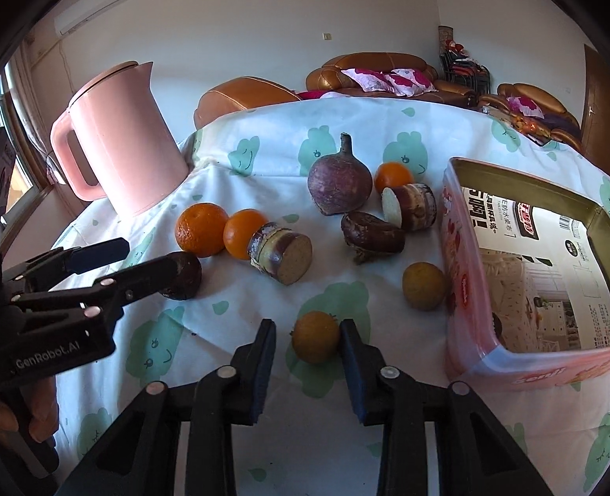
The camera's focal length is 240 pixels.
camera to the cloud-print tablecloth seen at <342, 445> longer than camera to point <330, 274>? no
How much distance separates the camera from the small yellow-brown fruit seen at <316, 337>? Roughly is fine. I'd say 106 mm.
Which has the larger distance to the camera, point <471, 88> or point <493, 161>? Point <471, 88> is deeper.
Tell me how far it is between the small yellow-brown fruit seen at <316, 337> and point <156, 190>. Roughly is fine. I'd say 306 mm.
What is the depth value of point <156, 190>? Roughly is fine. Around 286 mm.
